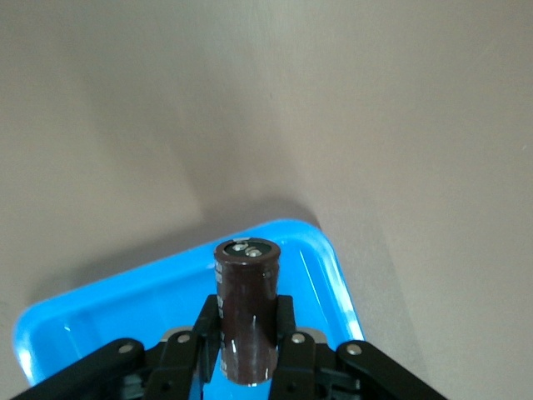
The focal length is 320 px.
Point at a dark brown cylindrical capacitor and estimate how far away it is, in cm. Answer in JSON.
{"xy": [246, 262], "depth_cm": 13.2}
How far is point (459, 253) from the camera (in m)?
0.256
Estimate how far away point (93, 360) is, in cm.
10.3
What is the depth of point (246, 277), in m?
0.132
